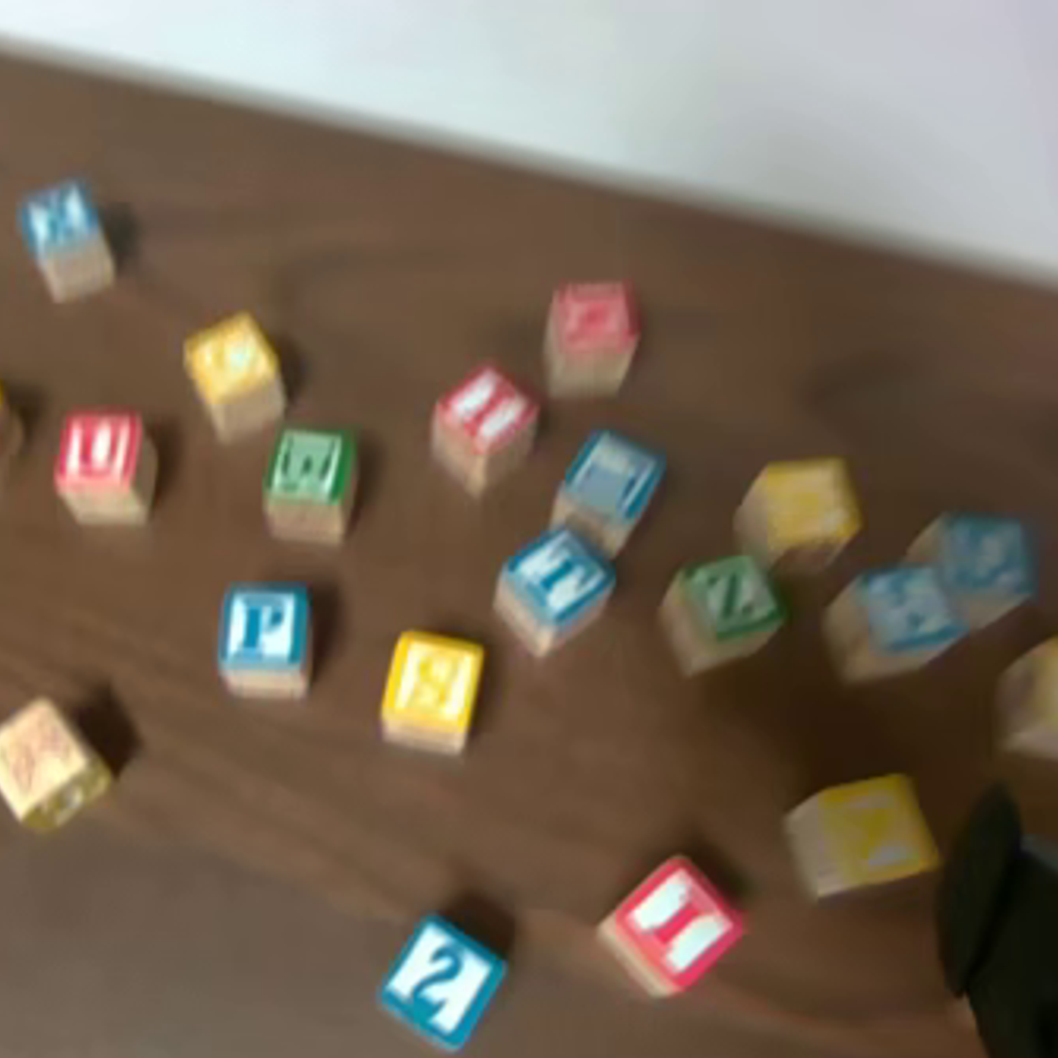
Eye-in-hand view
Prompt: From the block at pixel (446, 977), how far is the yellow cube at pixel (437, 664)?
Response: About 101 mm.

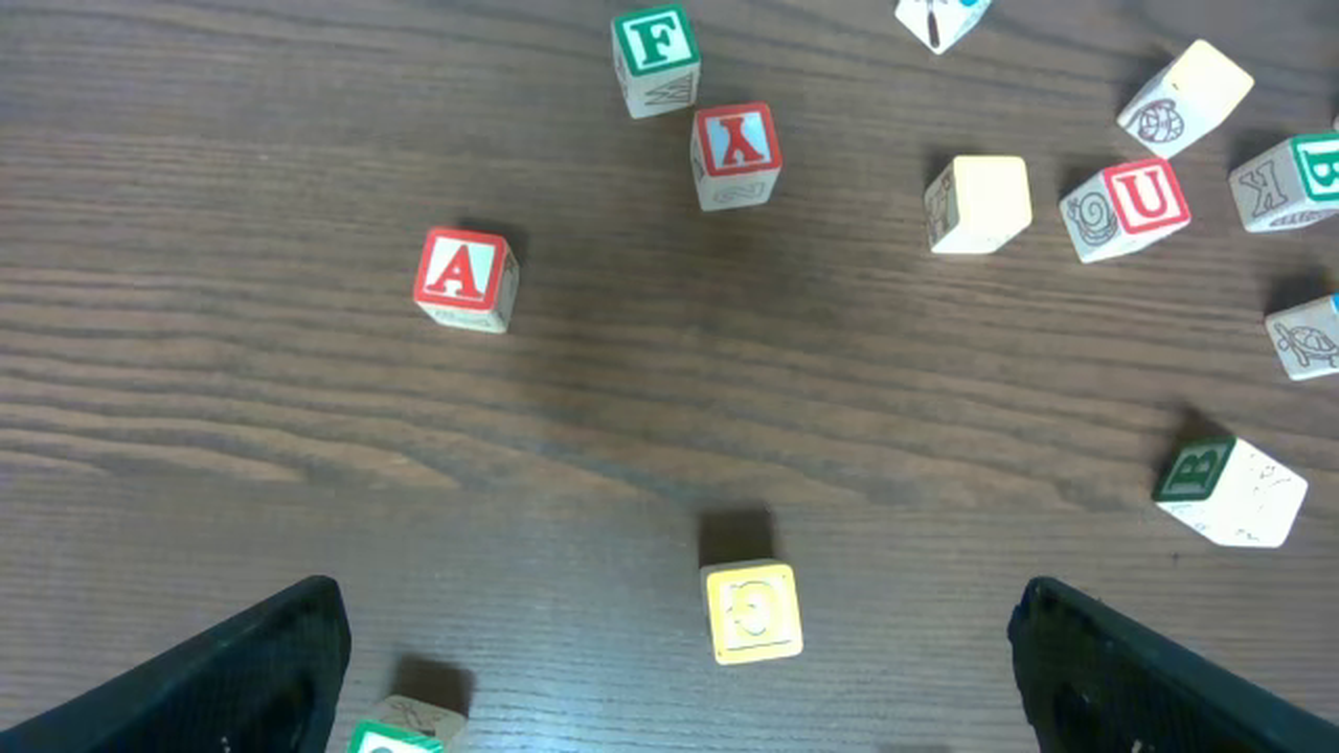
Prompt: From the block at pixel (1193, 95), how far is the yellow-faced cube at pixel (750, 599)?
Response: About 276 mm.

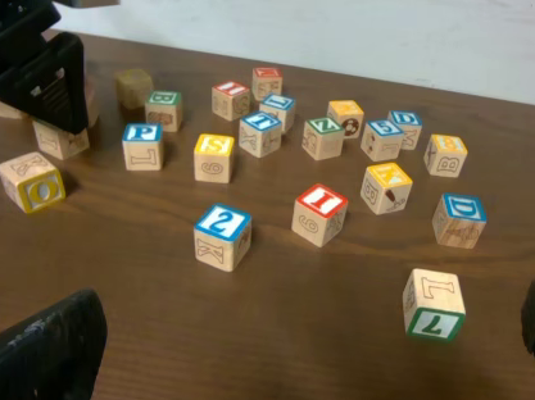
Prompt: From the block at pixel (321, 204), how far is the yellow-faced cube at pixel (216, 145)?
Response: About 109 mm.

